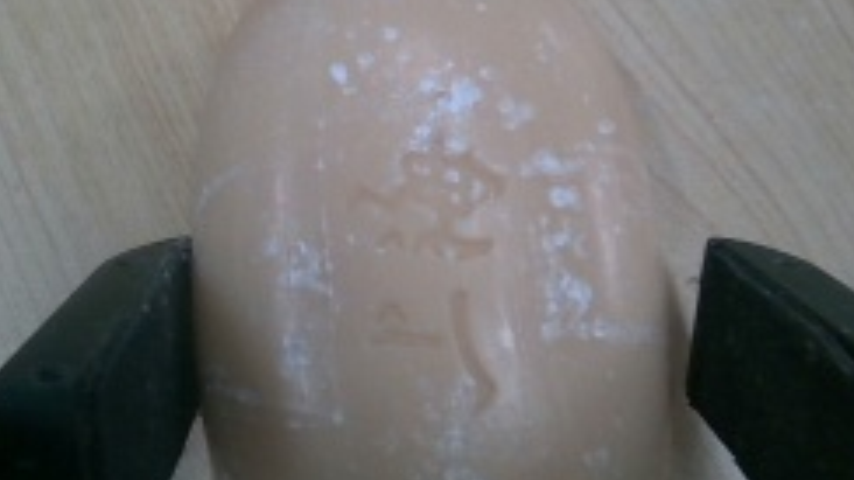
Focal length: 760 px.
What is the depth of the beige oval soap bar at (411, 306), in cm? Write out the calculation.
True size ≈ 4.9 cm
Opposite edges: (197, 315), (662, 297)
Size in pixels = √((662 - 197)² + (315 - 297)²) = 465 px
Depth = focal length × true size / size in pixels = 760 × 4.9 / 465 = 8.0 cm
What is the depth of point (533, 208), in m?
0.075
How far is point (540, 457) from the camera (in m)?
0.072
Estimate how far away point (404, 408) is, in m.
0.072
